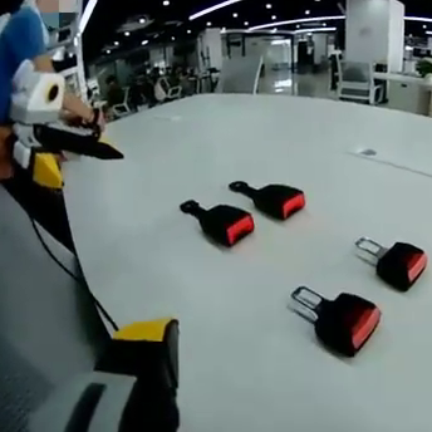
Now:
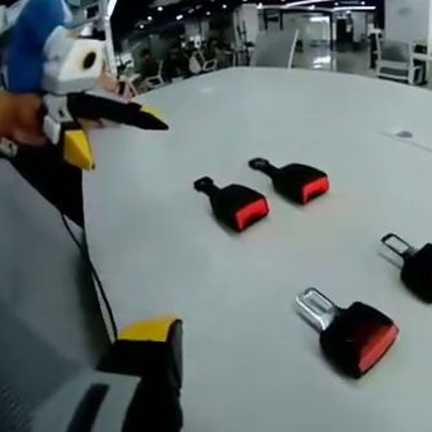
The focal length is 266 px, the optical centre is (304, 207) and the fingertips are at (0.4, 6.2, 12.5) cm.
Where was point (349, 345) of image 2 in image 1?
[340, 327]
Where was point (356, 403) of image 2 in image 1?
[349, 379]
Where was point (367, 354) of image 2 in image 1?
[358, 333]
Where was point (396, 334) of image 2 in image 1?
[379, 316]
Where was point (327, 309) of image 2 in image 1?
[317, 303]
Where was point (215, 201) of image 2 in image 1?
[204, 221]
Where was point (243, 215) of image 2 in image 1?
[233, 231]
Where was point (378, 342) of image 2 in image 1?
[366, 323]
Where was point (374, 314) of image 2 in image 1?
[360, 301]
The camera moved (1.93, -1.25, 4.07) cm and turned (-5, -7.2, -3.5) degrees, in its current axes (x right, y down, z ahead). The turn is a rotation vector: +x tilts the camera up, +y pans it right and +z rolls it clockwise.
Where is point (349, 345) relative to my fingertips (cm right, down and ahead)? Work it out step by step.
Same point in image 1: (340, 327)
Lens distortion: too large to triangulate
Estimated depth ≈ 17.2 cm
Right of the camera ≈ 3.3 cm
Down from the camera ≈ 10.0 cm
From the fingertips = (right, down, depth) − fingertips = (3.3, 10.0, 17.2) − (0.4, 6.2, 12.5) = (2.9, 3.8, 4.7) cm
Between the fingers? no
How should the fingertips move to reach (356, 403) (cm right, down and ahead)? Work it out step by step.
Same point in image 1: (349, 379)
Lens distortion: too large to triangulate
Estimated depth ≈ 15.3 cm
Right of the camera ≈ 3.8 cm
Down from the camera ≈ 14.4 cm
From the fingertips = (right, down, depth) − fingertips = (3.8, 14.4, 15.3) − (0.4, 6.2, 12.5) = (3.4, 8.2, 2.8) cm
Between the fingers? no
